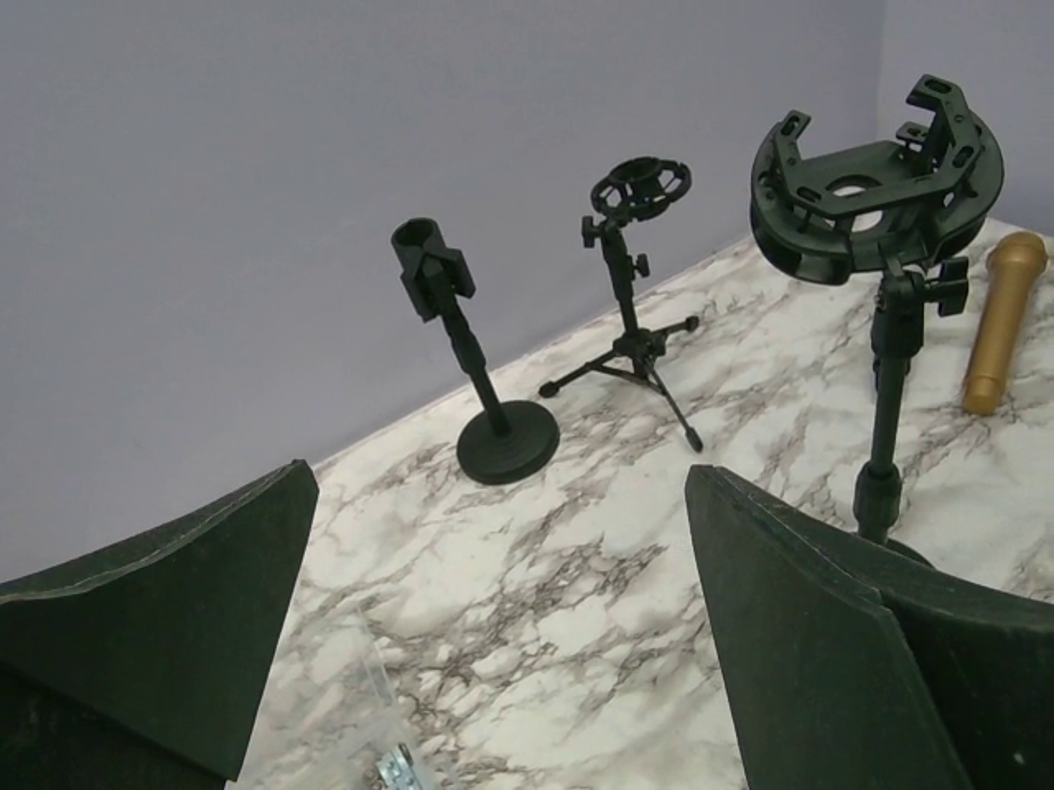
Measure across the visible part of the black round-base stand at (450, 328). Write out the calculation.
Real size ≈ 26.2 cm
Endpoints: (400, 229), (525, 478)
Apparent size = √((525 - 400)² + (478 - 229)²) = 279 px
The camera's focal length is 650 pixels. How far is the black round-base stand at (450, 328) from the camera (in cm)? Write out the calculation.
Distance = focal length × real size / apparent size = 650 × 26.2 / 279 = 61.0 cm
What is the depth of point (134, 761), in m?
0.084
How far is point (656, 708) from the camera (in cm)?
44.6
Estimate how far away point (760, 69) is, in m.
0.738
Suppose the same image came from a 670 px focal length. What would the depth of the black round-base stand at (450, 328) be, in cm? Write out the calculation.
Distance = focal length × real size / apparent size = 670 × 26.2 / 279 = 62.9 cm
